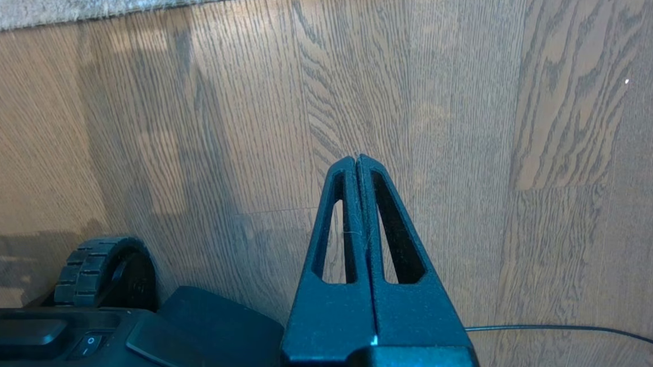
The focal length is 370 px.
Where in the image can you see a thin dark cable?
(559, 326)

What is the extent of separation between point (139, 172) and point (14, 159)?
174mm

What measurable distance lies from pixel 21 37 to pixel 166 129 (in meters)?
0.188

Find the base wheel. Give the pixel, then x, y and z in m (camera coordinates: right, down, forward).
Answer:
(103, 269), at (-0.275, 0.106, 0.449)

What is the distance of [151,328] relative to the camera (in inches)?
14.34

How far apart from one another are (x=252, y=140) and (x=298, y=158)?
0.063m

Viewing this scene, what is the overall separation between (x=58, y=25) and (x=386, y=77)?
0.387 metres

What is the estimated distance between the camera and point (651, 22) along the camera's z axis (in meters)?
0.395

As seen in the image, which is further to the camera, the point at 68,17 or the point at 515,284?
the point at 515,284

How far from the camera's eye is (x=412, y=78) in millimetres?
427

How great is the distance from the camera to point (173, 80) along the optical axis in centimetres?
44.5

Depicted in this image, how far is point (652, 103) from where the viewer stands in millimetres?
431

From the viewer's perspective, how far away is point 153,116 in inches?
18.31

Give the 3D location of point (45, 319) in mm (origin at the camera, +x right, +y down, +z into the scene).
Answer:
(-279, 135, 360)

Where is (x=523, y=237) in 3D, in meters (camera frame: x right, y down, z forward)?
(0.274, 0.076, 0.506)

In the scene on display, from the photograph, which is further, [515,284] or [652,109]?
[515,284]

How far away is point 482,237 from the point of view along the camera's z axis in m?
0.509

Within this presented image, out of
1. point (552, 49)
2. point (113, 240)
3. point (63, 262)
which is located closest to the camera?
point (552, 49)

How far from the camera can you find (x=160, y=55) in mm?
432
